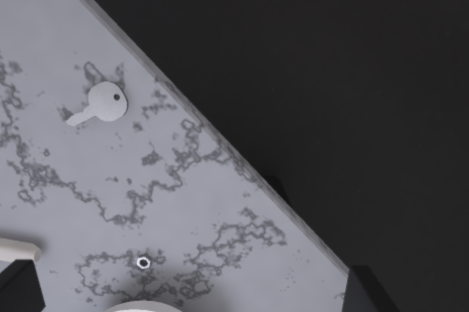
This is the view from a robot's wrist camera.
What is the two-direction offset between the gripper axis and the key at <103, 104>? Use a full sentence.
In the wrist camera view, aligning the jaws with the key at <103, 104> takes a move of 0.068 meters to the left and 0.050 meters up.

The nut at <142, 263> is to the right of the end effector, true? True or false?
False.

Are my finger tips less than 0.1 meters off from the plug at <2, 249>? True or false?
False.

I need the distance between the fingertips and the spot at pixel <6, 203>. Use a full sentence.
The Euclidean distance from the gripper fingertips to the spot at pixel <6, 203> is 0.187 meters.

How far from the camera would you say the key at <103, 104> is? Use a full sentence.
In this image, the depth of the key at <103, 104> is roughly 0.185 meters.

